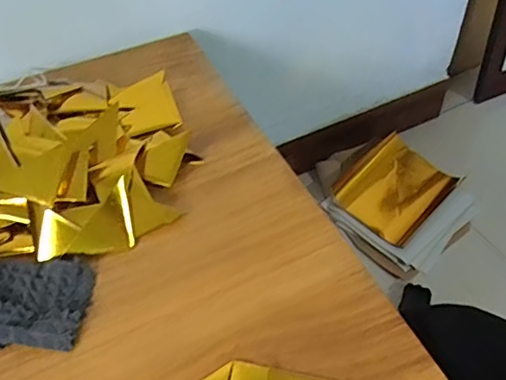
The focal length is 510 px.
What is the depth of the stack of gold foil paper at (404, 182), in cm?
118.8
